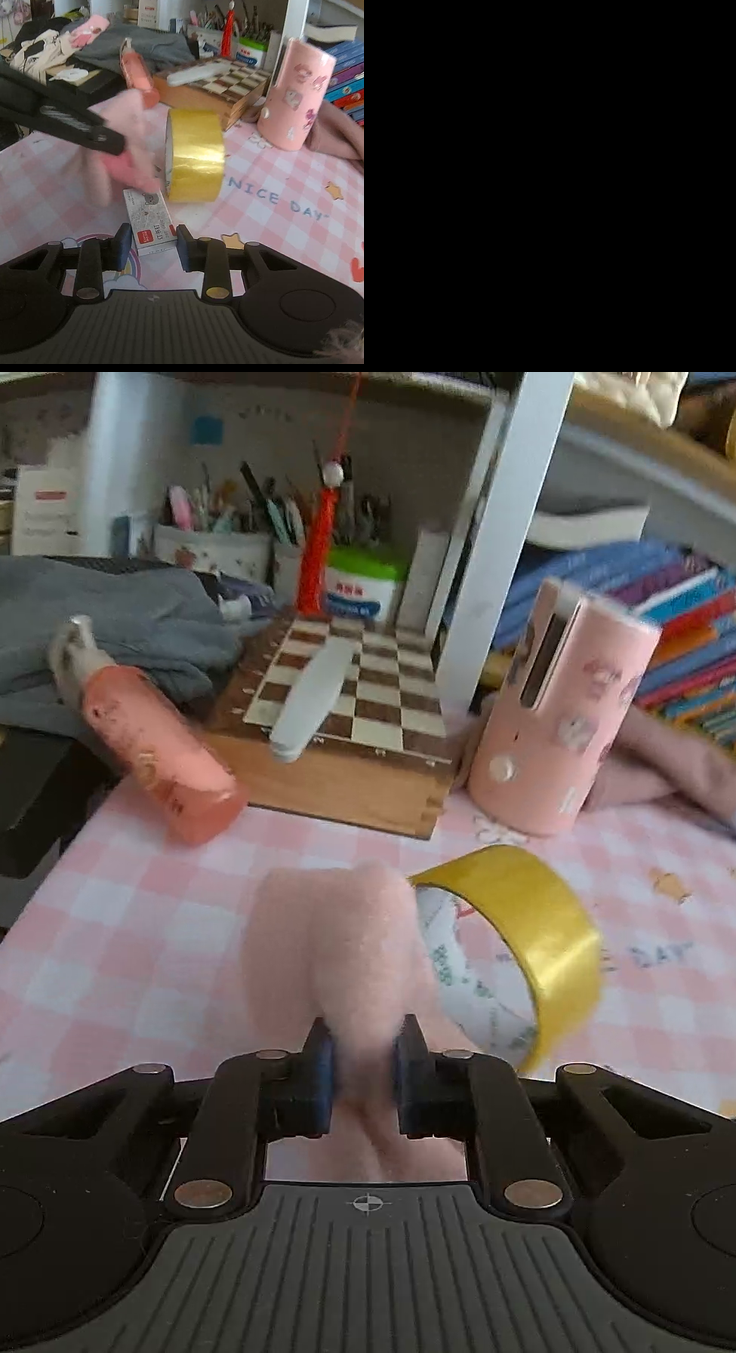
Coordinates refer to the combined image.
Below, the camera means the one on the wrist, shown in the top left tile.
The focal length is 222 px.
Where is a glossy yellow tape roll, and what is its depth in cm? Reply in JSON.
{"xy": [195, 157], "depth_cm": 16.8}
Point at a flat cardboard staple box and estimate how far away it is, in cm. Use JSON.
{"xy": [151, 219], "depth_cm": 13.9}
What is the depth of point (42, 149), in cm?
26.7
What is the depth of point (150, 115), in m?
0.328
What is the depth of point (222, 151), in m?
0.169
